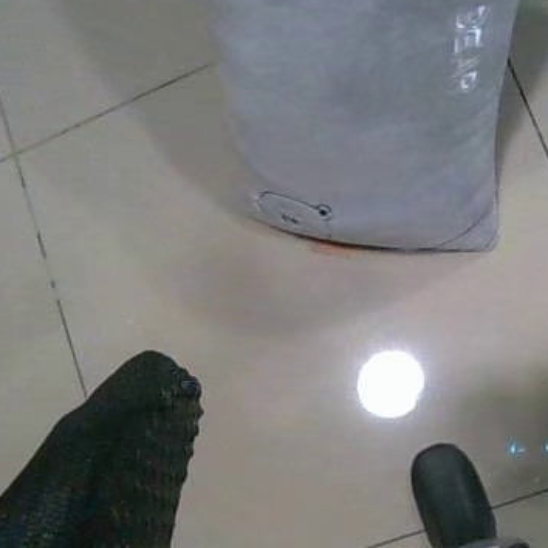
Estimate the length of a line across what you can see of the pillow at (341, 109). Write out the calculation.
True size: about 22.7 cm
Endpoints: (229, 109), (499, 109)
Size in pixels = 499 - 229 = 270 px
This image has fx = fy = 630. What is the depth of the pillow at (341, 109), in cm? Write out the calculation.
Distance = focal length * true size / size in pixels = 630 * 22.7 / 270 = 53.0 cm
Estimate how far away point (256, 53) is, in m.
0.487
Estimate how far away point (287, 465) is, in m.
0.676
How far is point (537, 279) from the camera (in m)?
0.645
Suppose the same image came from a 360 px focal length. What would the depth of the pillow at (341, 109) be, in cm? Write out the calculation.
Distance = focal length * true size / size in pixels = 360 * 22.7 / 270 = 30.3 cm
